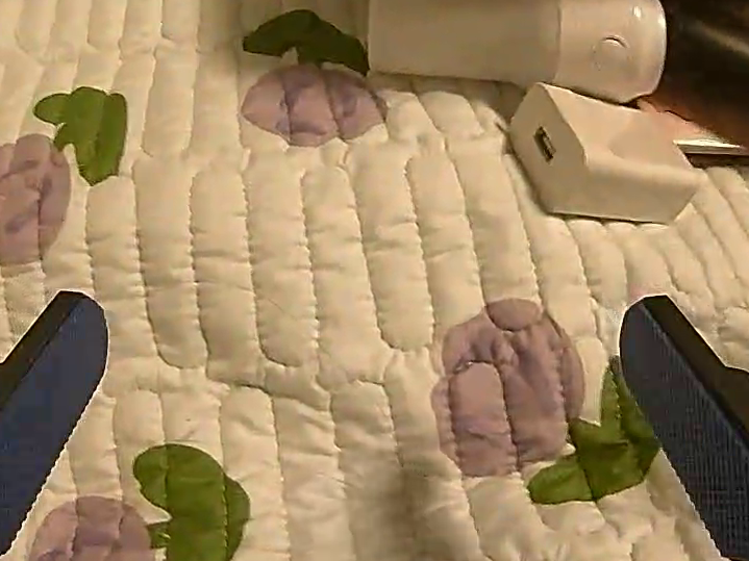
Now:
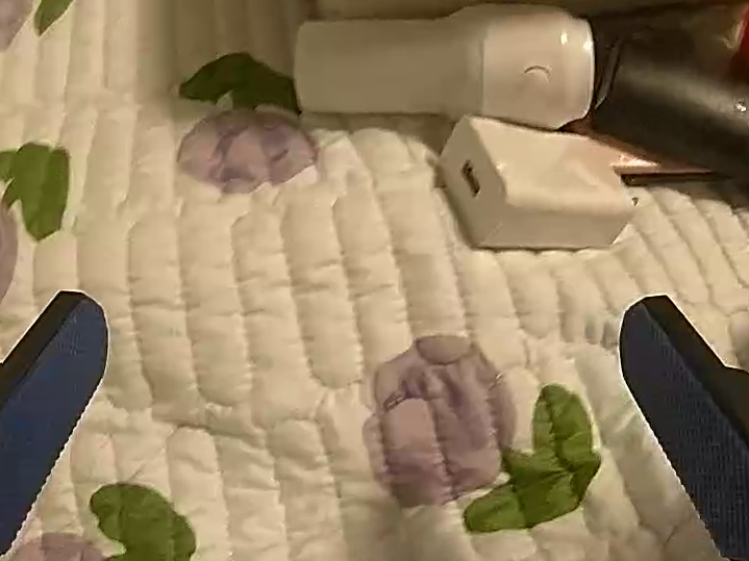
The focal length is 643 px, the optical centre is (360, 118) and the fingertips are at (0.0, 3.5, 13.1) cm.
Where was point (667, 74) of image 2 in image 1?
[733, 53]
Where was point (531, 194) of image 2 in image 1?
[607, 161]
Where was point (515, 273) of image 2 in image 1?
[585, 242]
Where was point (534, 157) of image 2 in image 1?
[605, 128]
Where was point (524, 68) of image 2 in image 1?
[600, 37]
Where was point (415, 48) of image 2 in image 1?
[488, 13]
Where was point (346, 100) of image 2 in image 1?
[416, 61]
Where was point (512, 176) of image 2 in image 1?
[588, 142]
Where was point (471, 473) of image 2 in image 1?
[538, 442]
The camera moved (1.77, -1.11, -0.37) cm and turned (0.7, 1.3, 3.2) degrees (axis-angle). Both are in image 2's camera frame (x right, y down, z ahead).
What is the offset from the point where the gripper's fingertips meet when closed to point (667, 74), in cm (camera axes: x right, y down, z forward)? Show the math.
In image 1: (733, 53)
Lens distortion: too large to triangulate
Depth ≈ 20.8 cm
Right of the camera ≈ 10.8 cm
Down from the camera ≈ -1.6 cm
From the fingertips = (right, down, depth) - fingertips = (10.8, -1.6, 20.8) - (0.0, 3.5, 13.1) = (10.8, -5.1, 7.7) cm
Between the fingers? no
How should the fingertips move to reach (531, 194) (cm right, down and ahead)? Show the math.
In image 1: (607, 161)
Lens distortion: too large to triangulate
Depth ≈ 17.4 cm
Right of the camera ≈ 4.8 cm
Down from the camera ≈ 2.1 cm
From the fingertips = (right, down, depth) - fingertips = (4.8, 2.1, 17.4) - (0.0, 3.5, 13.1) = (4.8, -1.4, 4.3) cm
Between the fingers? no
